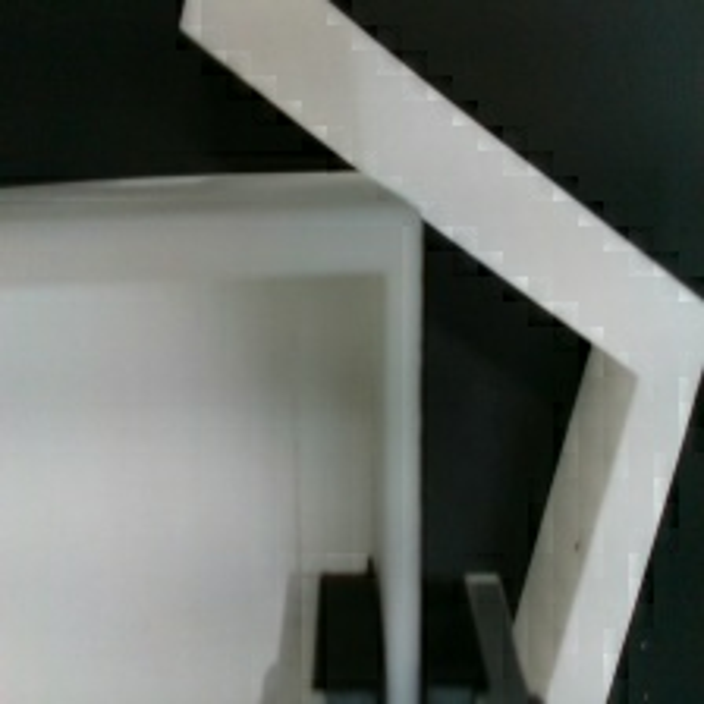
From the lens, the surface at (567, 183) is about 0.18 meters away.
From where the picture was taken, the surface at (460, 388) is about 0.19 meters away.
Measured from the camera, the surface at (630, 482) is 0.16 meters away.
